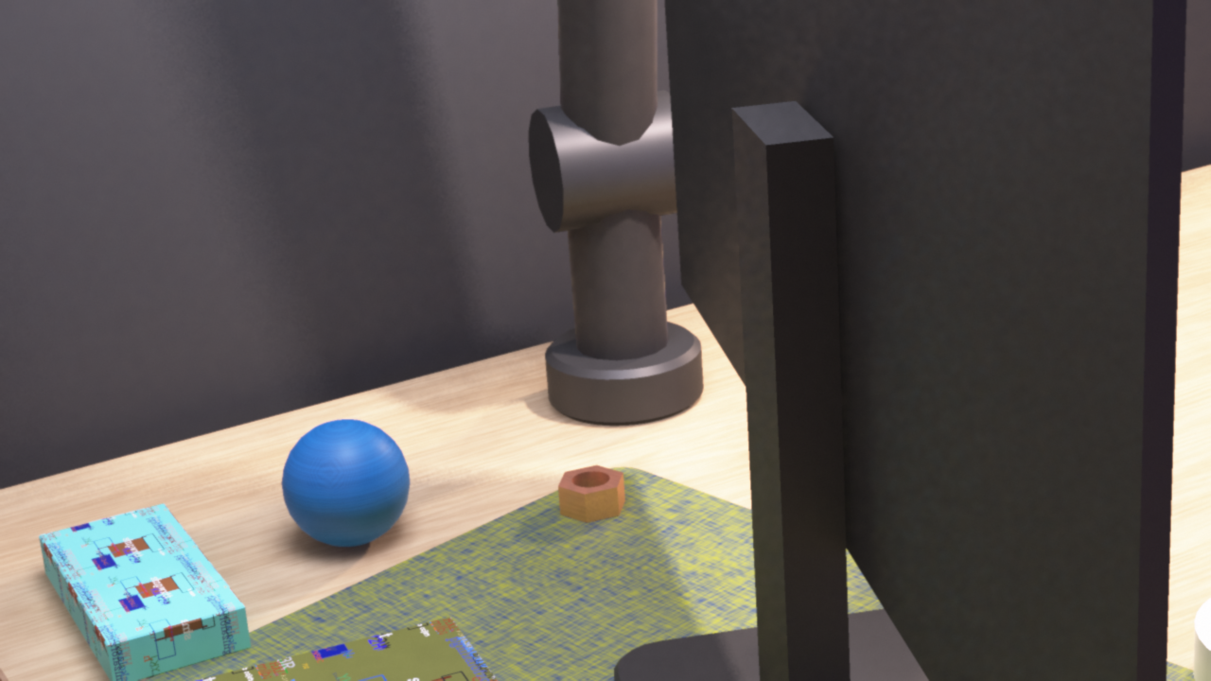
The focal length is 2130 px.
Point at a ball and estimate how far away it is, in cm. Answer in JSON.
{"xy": [345, 482], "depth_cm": 107.9}
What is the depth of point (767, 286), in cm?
78.8
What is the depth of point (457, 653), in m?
0.943
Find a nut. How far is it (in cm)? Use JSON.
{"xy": [591, 494], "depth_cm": 111.9}
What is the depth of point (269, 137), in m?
1.275
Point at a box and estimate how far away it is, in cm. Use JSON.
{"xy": [144, 594], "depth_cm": 103.0}
